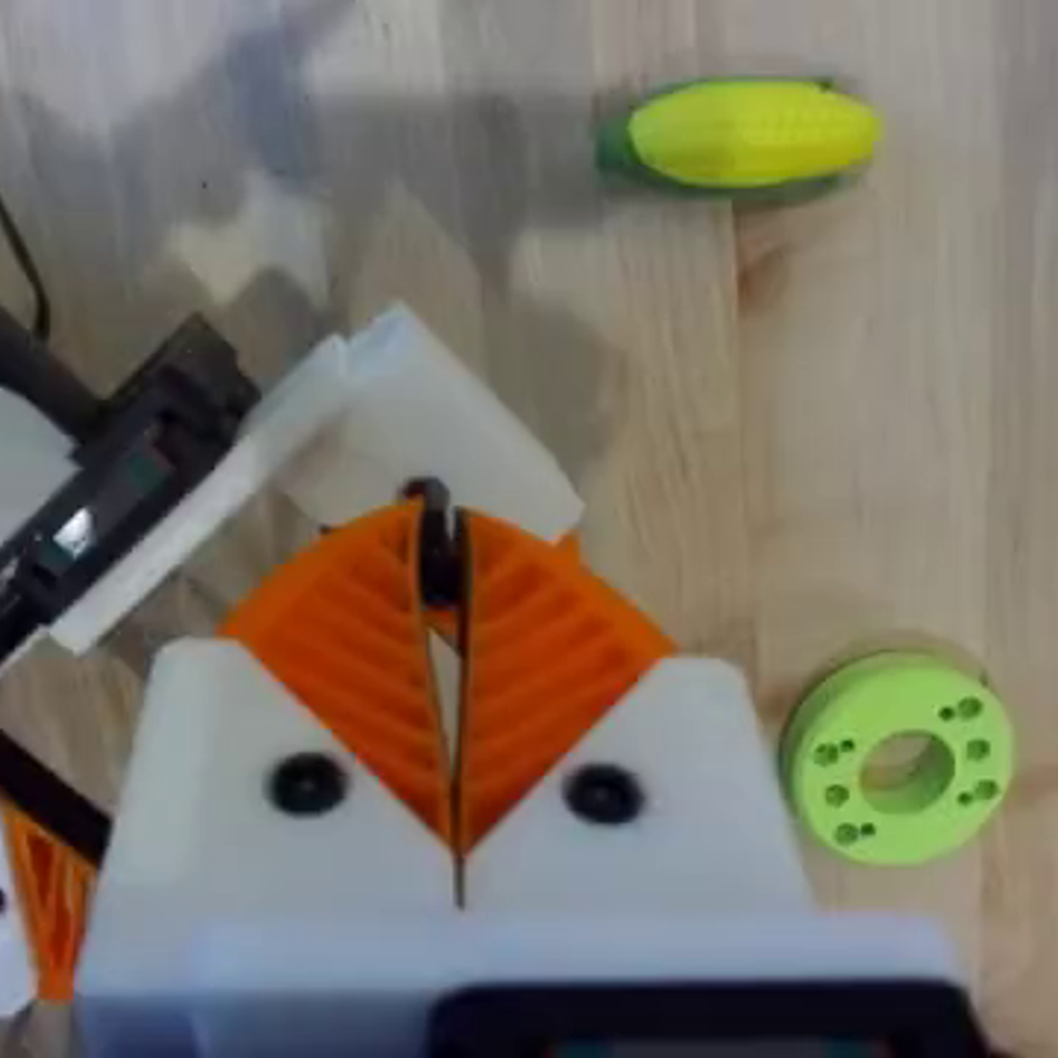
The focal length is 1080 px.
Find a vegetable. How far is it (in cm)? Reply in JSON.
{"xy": [750, 133], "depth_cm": 33.5}
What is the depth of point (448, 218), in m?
0.364
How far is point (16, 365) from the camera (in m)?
0.198
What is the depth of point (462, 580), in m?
0.180
